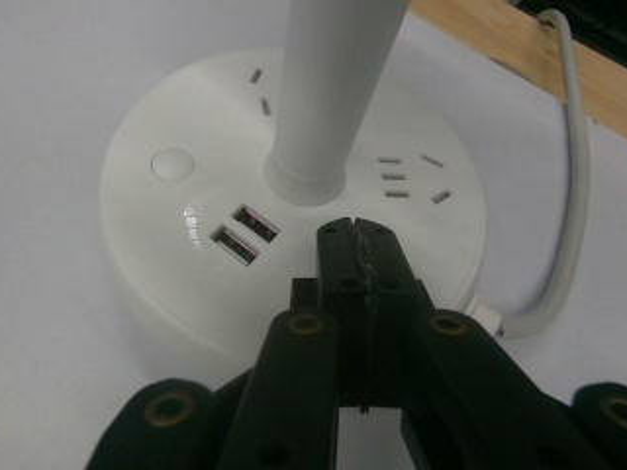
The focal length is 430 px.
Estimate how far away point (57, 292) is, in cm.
12.9
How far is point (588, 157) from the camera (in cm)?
19.1
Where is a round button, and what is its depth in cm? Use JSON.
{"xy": [173, 161], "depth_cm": 12.3}
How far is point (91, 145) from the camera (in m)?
0.156
